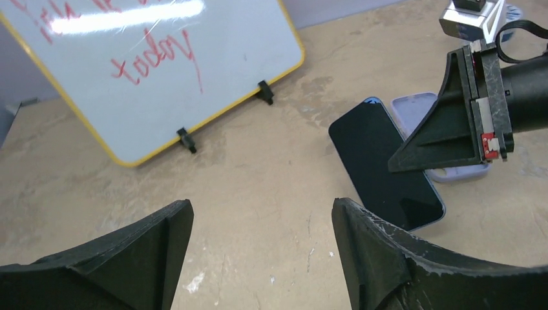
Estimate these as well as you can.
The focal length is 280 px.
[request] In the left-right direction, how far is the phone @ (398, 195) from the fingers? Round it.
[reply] Right 5 inches
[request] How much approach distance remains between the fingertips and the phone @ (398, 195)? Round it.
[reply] 3 inches
